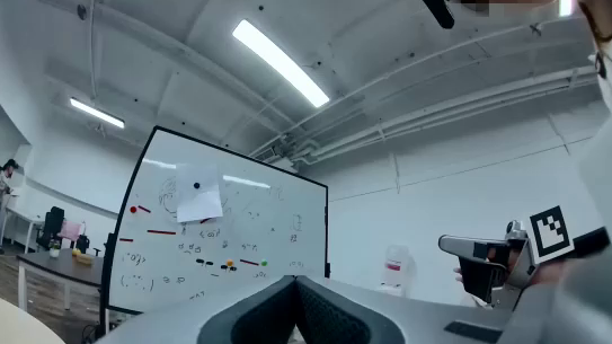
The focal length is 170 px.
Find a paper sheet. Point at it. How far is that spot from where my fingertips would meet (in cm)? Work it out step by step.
Where the fingertips would meet: at (302, 271), depth ≈ 11.0 cm
Paper sheet: at (200, 203), depth ≈ 78.0 cm
Forward = object depth - fingertip depth = 78.0 - 11.0 = 67.0 cm
Right of the fingertips ≈ -45.4 cm
Down from the fingertips ≈ -0.2 cm
Straight-line distance = sqrt(forward^2 + right^2 + down^2) = sqrt(67.0^2 + (-45.4)^2 + (-0.2)^2) = 80.9 cm
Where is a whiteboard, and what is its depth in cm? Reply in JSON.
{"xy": [274, 221], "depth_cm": 97.9}
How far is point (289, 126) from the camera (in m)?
2.996
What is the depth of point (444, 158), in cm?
175.9
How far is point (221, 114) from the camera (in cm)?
280.0
